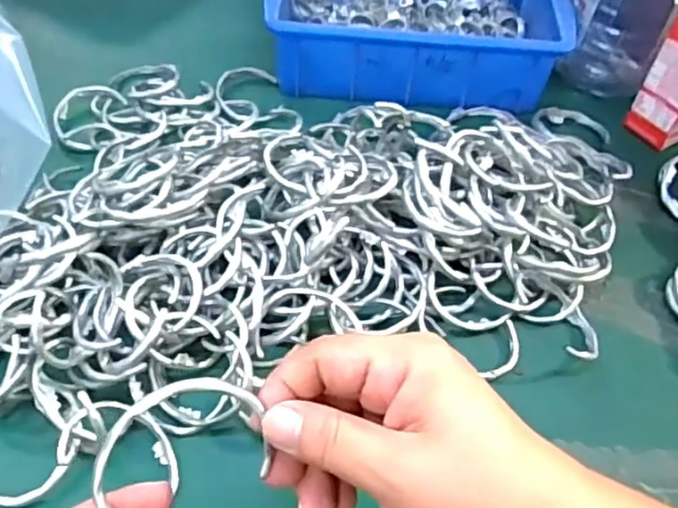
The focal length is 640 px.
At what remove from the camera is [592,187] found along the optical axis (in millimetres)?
474

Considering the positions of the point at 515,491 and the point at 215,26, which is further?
the point at 215,26

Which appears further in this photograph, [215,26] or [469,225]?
[215,26]

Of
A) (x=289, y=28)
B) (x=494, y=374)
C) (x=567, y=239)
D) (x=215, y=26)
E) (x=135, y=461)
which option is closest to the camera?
(x=135, y=461)

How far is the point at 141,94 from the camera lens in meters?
0.508

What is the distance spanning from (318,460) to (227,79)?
39.8cm

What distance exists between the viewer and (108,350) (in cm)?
36.1

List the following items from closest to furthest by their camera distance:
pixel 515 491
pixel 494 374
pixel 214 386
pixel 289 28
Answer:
pixel 515 491 < pixel 214 386 < pixel 494 374 < pixel 289 28

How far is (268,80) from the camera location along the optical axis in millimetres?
556

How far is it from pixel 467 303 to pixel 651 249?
0.150 m

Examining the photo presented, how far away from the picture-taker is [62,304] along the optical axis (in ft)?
1.255

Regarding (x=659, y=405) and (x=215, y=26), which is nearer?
(x=659, y=405)

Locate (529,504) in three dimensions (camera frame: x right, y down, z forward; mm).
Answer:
(62, 82, 209)

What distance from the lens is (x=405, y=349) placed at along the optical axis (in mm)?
228

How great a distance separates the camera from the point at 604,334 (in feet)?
1.358

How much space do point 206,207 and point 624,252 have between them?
0.292m

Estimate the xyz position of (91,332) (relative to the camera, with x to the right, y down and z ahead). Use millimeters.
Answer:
(-144, 46, 368)

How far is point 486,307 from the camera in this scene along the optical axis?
0.419 metres

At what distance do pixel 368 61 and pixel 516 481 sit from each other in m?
0.384

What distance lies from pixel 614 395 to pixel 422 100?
0.279 m

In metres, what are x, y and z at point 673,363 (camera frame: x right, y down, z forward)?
(0.211, 0.069, 0.409)

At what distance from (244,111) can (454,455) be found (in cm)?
38.0

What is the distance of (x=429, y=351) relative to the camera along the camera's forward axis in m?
0.226
